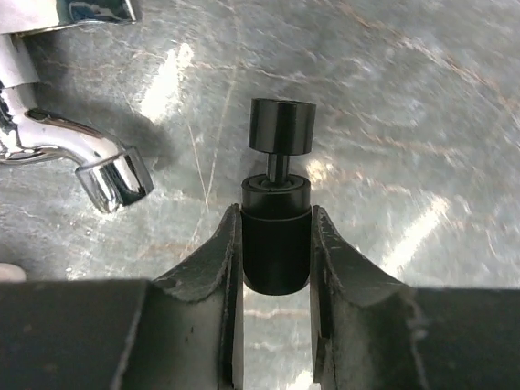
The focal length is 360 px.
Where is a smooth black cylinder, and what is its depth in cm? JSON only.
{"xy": [274, 248], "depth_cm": 12.7}
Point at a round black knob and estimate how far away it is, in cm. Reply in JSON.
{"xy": [282, 125], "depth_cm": 12.0}
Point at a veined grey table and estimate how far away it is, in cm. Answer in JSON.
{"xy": [427, 88], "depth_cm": 15.4}
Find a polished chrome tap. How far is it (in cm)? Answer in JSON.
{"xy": [75, 157], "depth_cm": 12.3}
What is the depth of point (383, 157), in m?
0.16
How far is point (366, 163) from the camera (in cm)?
16.2
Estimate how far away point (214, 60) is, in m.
0.14
